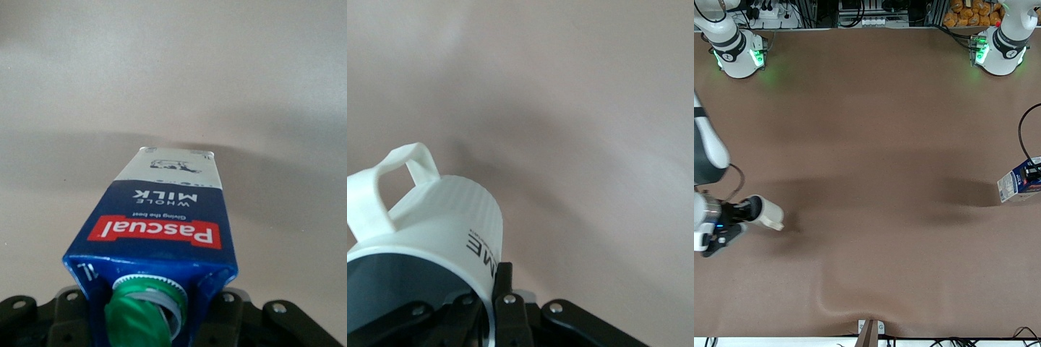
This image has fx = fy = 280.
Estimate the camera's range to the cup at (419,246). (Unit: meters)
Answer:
0.115m
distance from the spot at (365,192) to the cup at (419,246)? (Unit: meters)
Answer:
0.035m
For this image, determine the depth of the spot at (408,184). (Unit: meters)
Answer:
0.320m
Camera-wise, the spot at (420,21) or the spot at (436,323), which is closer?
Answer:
the spot at (436,323)
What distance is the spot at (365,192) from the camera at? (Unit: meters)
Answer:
0.120m
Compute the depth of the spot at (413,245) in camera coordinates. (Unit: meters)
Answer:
0.115m
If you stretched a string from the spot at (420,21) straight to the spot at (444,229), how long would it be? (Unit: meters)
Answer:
0.265m
